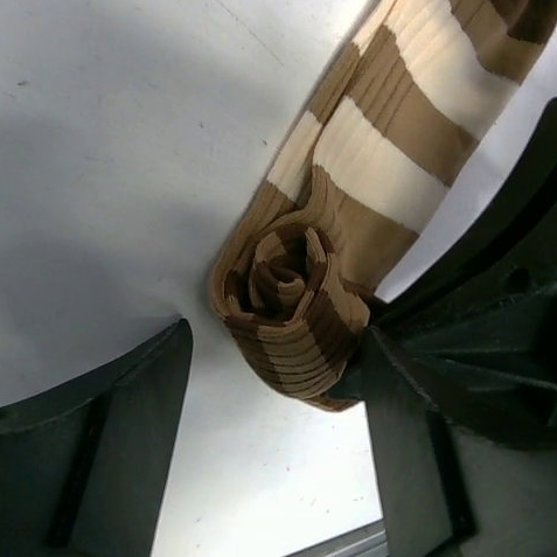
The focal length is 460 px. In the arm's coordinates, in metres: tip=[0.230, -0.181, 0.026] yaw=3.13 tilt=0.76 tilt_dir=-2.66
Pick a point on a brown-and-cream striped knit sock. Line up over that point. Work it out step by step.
Brown-and-cream striped knit sock: pixel (409, 96)
Going straight down, the gripper lands at: (274, 334)
Gap right in the picture ~ 0.072 m
Gap up in the picture ~ 0.064 m
Picture right, in the arm's axes = (cos(yaw), sin(yaw)) = (cos(3.13), sin(3.13)) = (-1.000, 0.012)
Picture up, in the arm's axes = (-sin(yaw), cos(yaw)) = (-0.012, -1.000)
Move = gap right * picture right + gap up * picture up = 0.072 * (-1.000, 0.012) + 0.064 * (-0.012, -1.000) = (-0.073, -0.063) m
New position = tip + move = (0.230, -0.181) + (-0.073, -0.063) = (0.157, -0.244) m
Distance to move = sqrt((-0.073)**2 + (-0.063)**2) = 0.096 m
Lined up before the move (within 0.02 m)? 0.096 >= 0.02, so no
